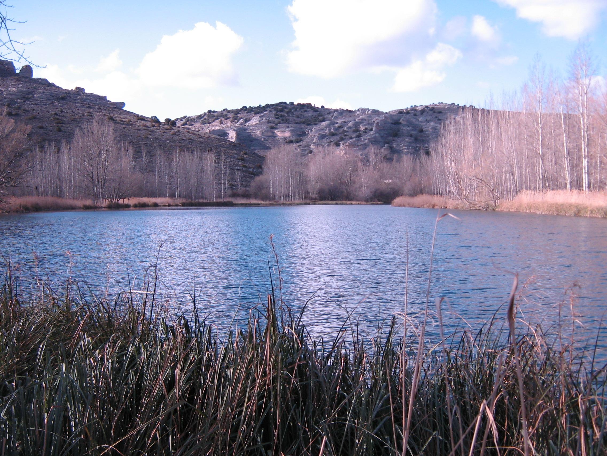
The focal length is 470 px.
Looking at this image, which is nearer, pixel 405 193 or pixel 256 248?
pixel 256 248

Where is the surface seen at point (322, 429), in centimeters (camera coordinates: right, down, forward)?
(10, 105, 244)

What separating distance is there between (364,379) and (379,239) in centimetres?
1313

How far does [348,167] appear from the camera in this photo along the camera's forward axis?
59.8 m

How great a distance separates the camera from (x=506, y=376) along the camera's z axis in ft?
9.75

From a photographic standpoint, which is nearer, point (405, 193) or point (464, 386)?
point (464, 386)

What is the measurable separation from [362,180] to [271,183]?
11.1 meters

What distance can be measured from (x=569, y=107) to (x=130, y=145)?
4429 cm

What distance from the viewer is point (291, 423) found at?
2.65 metres

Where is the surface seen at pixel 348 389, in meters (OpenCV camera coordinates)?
(0.29, 1.05, 3.04)

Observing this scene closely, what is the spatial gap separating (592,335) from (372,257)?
259 inches

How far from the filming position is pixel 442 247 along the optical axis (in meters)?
13.3

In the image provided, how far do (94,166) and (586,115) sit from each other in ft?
116

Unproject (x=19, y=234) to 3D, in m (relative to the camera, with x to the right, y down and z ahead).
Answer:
(-9.95, 0.22, 16.33)

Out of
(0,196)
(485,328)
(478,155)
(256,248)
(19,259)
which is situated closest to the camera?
(485,328)

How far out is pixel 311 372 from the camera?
2730mm

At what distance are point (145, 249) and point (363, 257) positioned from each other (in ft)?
19.0

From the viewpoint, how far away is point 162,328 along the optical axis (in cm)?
350

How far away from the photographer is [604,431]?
214cm

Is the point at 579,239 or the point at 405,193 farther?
the point at 405,193

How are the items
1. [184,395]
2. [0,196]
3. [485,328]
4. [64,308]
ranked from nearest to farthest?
[184,395]
[64,308]
[485,328]
[0,196]

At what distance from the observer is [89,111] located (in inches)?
2501

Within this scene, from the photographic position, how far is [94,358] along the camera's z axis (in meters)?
2.95
